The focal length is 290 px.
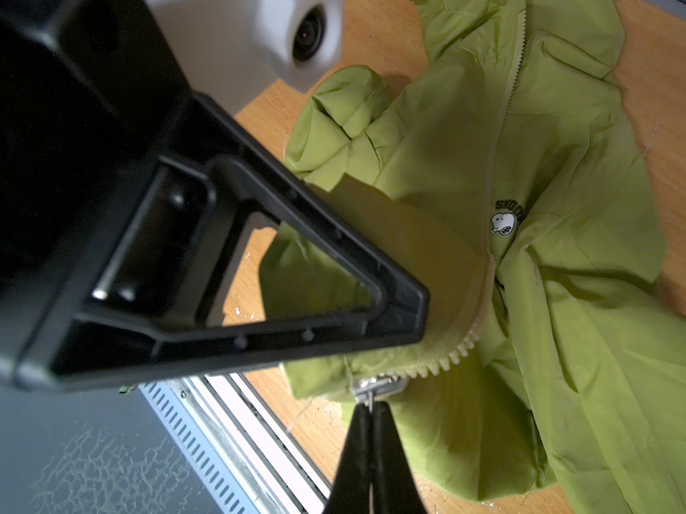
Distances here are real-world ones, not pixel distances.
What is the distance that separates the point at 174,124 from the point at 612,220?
0.403 metres

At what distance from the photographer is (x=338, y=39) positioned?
12.0cm

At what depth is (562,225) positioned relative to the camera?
28.1 centimetres

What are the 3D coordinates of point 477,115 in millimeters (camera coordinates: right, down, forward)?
(164, -160, 331)

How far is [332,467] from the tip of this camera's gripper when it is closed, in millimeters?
345

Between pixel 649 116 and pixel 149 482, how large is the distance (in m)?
0.803

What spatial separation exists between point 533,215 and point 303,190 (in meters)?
0.296

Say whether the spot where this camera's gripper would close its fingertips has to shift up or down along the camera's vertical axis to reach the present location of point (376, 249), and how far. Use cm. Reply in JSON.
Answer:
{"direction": "up", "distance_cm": 5.1}

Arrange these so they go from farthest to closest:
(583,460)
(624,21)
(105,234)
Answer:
1. (624,21)
2. (583,460)
3. (105,234)

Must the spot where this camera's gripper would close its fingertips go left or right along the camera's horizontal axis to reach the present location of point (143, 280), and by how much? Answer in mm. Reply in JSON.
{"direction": "left", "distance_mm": 50}

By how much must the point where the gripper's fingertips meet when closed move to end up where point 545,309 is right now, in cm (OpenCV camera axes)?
(19.4, -0.1, 17.3)

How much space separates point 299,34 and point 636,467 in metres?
0.403

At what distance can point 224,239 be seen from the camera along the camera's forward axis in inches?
3.21

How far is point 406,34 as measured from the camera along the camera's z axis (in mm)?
418

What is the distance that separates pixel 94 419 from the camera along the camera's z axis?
1.583ft

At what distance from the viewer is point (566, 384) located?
0.848ft

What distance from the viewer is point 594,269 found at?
0.299 meters

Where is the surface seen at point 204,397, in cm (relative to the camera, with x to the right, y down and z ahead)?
(-19.5, 18.8, 43.4)

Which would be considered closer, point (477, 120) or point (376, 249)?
point (376, 249)

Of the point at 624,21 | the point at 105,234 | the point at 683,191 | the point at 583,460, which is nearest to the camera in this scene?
the point at 105,234

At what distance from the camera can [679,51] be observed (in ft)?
1.017

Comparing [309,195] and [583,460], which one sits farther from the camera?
[583,460]

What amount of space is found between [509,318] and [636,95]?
310 millimetres

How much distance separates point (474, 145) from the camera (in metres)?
0.333

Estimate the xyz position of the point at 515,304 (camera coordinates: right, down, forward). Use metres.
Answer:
(0.178, 0.046, 0.280)

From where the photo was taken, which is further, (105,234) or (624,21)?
(624,21)

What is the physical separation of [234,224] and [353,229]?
0.037 meters
